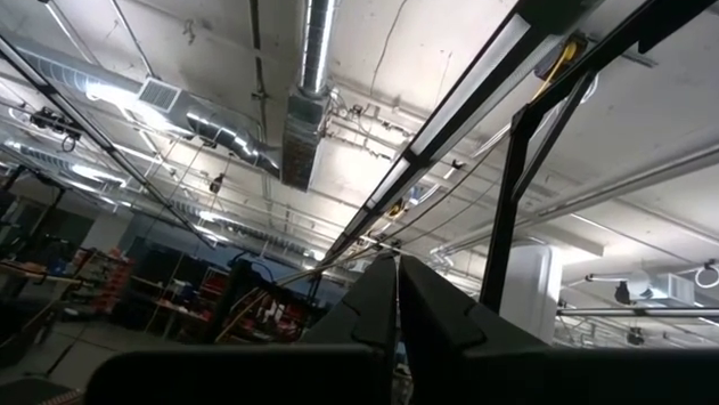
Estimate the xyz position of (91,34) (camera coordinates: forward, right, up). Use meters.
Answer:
(3.205, -2.322, 1.452)

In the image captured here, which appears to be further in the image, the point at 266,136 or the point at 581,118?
the point at 266,136

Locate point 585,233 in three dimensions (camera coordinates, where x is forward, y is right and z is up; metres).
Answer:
(3.557, 2.208, -0.302)

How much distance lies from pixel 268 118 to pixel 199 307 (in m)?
3.010

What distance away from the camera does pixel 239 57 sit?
294.3cm

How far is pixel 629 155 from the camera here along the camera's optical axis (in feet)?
8.294

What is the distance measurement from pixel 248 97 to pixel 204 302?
3127 mm

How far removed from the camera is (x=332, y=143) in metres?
3.497

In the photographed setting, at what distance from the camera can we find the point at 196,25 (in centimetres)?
277.2

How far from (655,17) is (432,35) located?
1.799 meters

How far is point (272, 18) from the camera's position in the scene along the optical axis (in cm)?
250.4

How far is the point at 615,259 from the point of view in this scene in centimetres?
377.0

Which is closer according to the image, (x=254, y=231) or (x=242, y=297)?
(x=242, y=297)

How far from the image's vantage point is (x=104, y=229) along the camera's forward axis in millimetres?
4985

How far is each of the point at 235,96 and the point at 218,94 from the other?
182 mm

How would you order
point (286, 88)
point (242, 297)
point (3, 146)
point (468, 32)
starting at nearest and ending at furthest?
point (242, 297) → point (468, 32) → point (286, 88) → point (3, 146)

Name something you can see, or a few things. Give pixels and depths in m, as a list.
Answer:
- ceiling [384,74]: 2.600 m

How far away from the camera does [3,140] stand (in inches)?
182.36
